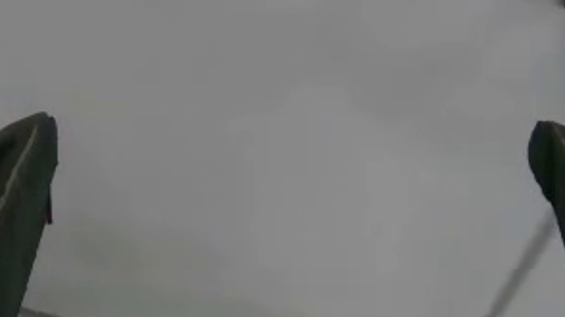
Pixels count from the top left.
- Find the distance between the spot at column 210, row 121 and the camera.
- 14.8in
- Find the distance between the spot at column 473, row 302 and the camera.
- 17.0in
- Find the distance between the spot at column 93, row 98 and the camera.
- 15.3in
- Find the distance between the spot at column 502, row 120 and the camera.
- 12.4in
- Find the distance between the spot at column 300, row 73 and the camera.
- 12.9in
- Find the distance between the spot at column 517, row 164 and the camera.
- 13.1in
